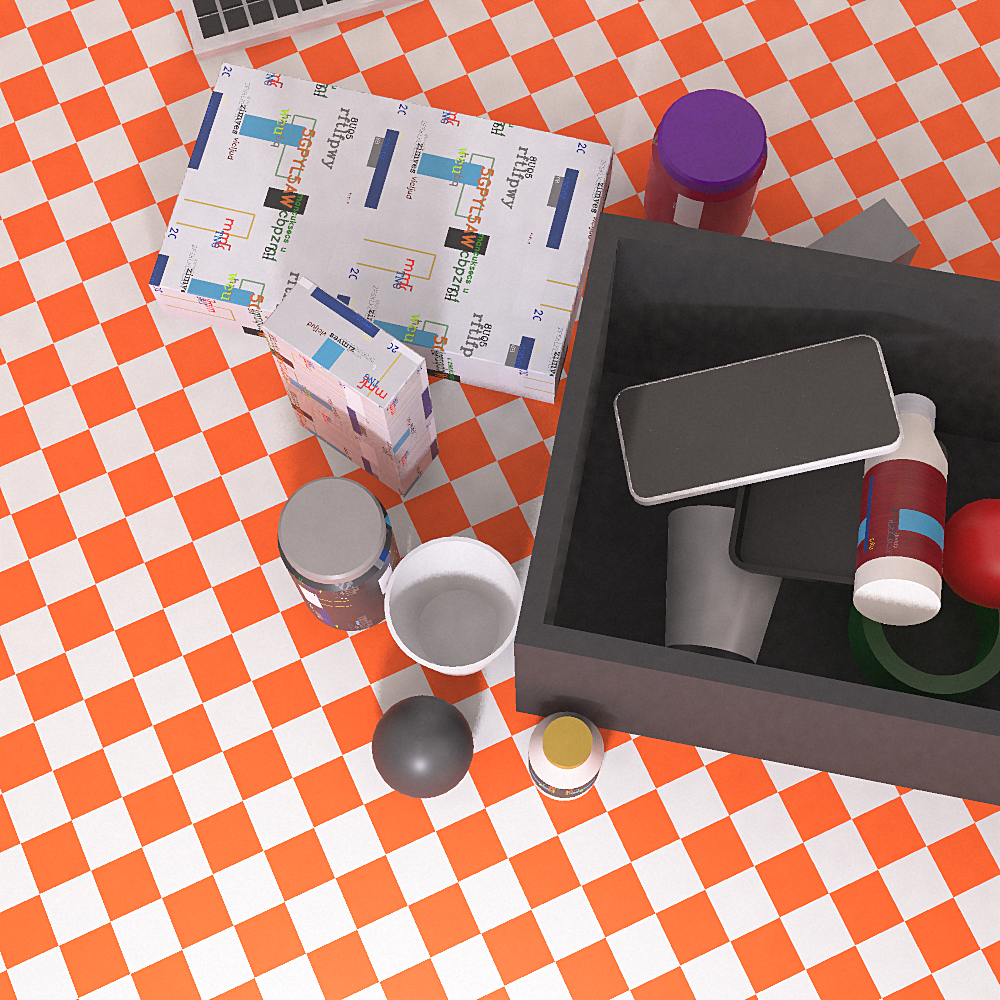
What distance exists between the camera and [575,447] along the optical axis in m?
0.948

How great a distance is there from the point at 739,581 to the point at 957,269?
1.028ft

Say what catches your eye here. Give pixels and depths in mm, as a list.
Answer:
- jar [338,551]: 1017 mm
- phone [757,420]: 994 mm

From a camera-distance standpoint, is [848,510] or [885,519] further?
[848,510]

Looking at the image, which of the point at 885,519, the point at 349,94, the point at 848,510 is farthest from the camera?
the point at 349,94

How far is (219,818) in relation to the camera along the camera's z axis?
1.110 m

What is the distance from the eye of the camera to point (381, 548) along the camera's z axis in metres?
1.025

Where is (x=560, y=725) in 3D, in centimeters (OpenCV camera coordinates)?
(3.6, 13.5, 102.1)

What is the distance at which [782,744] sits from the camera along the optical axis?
104.9 cm

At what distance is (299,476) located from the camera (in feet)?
3.861

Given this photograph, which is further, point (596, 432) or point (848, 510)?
point (596, 432)

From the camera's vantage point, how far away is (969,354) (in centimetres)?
104.4

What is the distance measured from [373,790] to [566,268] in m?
0.373

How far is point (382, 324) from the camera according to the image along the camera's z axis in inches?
45.26

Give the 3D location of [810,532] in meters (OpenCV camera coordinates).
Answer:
(0.192, 0.020, 1.052)

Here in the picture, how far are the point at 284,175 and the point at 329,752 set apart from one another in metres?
0.398

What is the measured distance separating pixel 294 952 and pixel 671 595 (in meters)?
0.331

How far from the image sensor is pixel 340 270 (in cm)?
116.1
